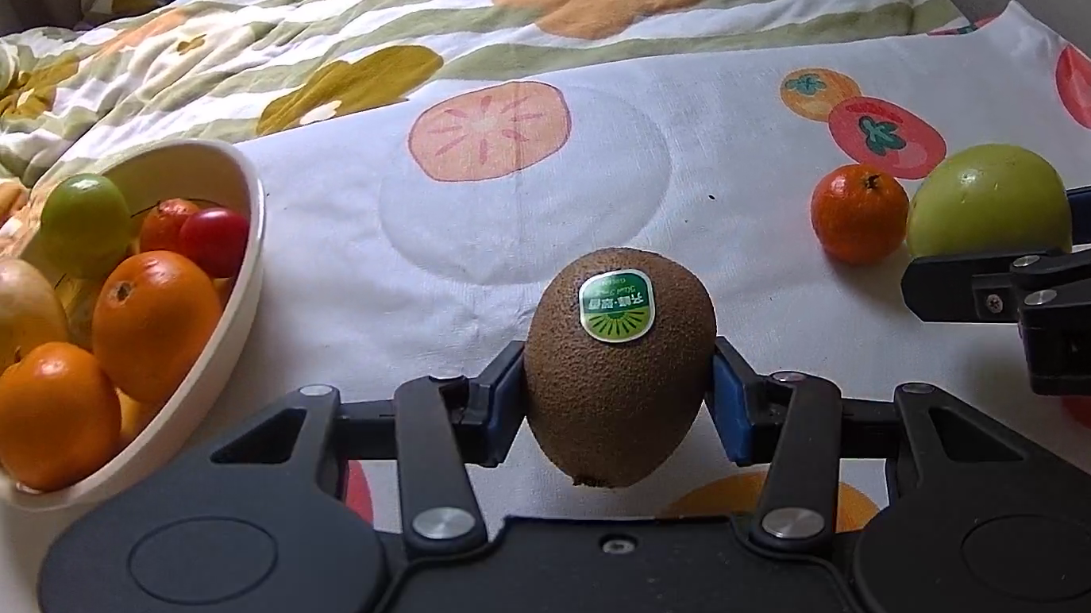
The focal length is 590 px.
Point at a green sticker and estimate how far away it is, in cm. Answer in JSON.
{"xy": [618, 300], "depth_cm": 13.3}
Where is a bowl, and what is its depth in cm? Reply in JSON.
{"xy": [202, 171], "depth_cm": 23.4}
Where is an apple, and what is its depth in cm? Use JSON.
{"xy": [988, 196], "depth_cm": 14.1}
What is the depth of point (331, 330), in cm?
20.0
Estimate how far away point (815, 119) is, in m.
0.272
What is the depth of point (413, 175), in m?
0.258
